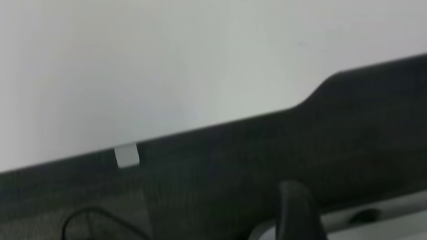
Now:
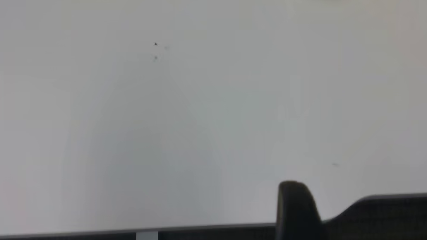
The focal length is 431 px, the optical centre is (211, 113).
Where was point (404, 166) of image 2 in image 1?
[370, 35]
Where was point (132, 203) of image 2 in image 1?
[87, 124]
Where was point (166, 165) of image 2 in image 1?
[116, 77]
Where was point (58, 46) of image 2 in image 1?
out of view
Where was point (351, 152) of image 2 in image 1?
[314, 29]
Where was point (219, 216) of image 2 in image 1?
[182, 122]
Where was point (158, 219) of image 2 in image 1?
[119, 136]
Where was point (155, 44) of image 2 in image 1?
out of view
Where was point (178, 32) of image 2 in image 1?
out of view
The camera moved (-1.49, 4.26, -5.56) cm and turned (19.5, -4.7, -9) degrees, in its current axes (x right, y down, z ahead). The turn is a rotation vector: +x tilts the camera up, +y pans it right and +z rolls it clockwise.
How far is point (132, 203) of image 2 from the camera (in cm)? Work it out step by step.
Same point in image 1: (87, 124)
Lens distortion: small
With the camera's turn undone = (87, 124) rotated by (-19.5, 4.7, 9) degrees = (106, 257)
Shift in y = 257 - 203 = 54 px
Pixels from centre = 257 - 113 = 144 px
Depth = (focal length · move down - pixels from centre · move ahead) / shift = (431 · 4.26 - 144 · (-5.56)) / 54 = (1836.06 - (-800.64)) / 54 = 2636.7 / 54 = 48.8 cm
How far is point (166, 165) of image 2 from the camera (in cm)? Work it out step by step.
Same point in image 1: (116, 77)
Lens distortion: small
With the camera's turn undone = (116, 77) rotated by (-19.5, 4.7, 9) degrees = (146, 213)
Shift in y = 213 - 165 = 48 px
Pixels from centre = 213 - 113 = 100 px
Depth = (focal length · move down - pixels from centre · move ahead) / shift = (431 · 4.26 - 100 · (-5.56)) / 48 = (1836.06 - (-556)) / 48 = 2392.06 / 48 = 49.8 cm
